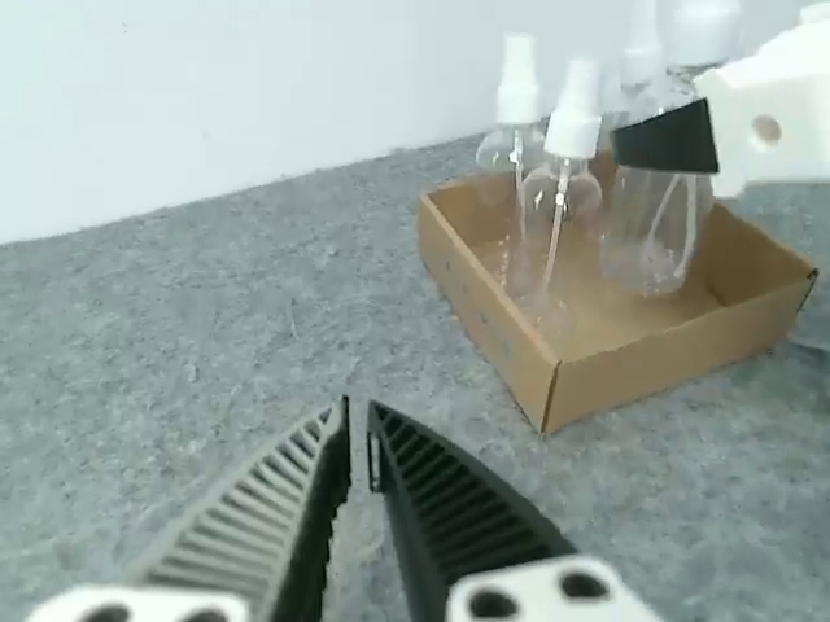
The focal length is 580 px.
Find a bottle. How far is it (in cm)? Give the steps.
Pixel: (563, 191)
Edge pixels: (540, 323), (586, 59)
Size in the image = √((586 - 540)² + (323 - 59)²) = 268 px
Real size ≈ 14.1 cm
Depth = focal length × real size / size in the image = 580 × 14.1 / 268 = 30.5 cm
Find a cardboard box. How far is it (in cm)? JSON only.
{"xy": [632, 346], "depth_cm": 25.9}
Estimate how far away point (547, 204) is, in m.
0.31
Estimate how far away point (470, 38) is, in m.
0.50
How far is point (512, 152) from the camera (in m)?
0.31
